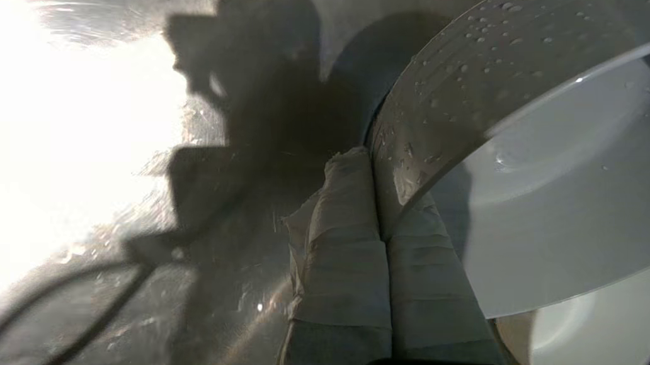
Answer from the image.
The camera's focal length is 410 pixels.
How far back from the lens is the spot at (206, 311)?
About 218 mm.

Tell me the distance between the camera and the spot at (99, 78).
About 178 mm.

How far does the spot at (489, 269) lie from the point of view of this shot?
About 179 mm.

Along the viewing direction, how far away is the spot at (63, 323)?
About 193 mm.

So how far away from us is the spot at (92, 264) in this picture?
About 192 mm.

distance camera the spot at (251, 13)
About 194 mm.

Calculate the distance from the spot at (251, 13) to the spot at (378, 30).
About 66 mm.

